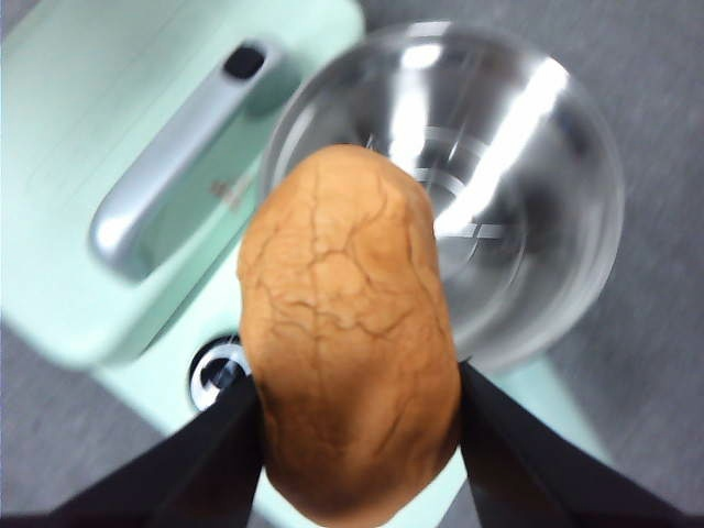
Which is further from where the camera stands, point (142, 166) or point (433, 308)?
point (142, 166)

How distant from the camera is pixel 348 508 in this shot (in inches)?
3.87

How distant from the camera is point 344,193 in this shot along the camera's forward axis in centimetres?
11.1

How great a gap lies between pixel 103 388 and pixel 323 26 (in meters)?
0.271

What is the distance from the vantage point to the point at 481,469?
3.85 inches

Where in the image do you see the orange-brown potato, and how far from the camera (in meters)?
(349, 330), 0.100 meters

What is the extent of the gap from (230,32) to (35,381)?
261mm

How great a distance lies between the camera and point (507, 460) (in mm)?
84

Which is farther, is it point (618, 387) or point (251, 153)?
point (618, 387)

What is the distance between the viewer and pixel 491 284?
0.247 meters

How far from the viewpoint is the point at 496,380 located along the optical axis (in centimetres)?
33.6

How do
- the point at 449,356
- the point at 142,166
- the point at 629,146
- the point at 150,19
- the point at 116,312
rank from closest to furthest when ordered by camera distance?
the point at 449,356 < the point at 142,166 < the point at 116,312 < the point at 150,19 < the point at 629,146

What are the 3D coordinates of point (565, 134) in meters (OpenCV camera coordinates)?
(0.091, -0.057, 0.220)

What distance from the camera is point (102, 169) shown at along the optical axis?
0.887ft

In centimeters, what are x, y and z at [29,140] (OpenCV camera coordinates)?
(-18.4, -6.8, 27.6)

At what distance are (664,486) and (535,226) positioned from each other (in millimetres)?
214

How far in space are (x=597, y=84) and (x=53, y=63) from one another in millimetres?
375

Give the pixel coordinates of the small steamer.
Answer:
[473, 187]

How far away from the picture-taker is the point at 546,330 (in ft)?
0.675
